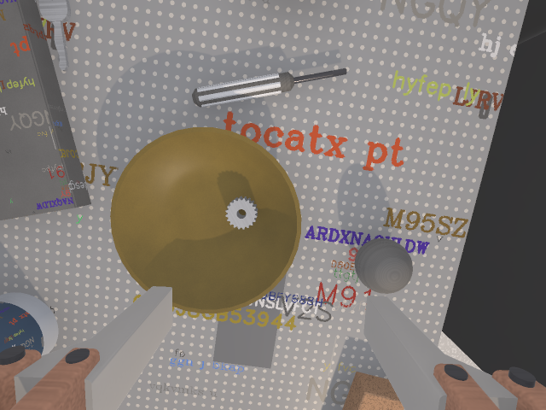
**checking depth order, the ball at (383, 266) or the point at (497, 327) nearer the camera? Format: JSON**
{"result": "ball at (383, 266)"}

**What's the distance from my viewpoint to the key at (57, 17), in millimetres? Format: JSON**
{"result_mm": 189}

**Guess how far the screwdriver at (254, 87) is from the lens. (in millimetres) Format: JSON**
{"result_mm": 188}

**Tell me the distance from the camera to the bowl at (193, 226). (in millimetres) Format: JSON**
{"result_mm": 212}

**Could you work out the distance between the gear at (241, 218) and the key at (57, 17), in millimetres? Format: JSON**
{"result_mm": 188}

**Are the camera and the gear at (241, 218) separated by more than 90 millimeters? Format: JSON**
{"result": true}

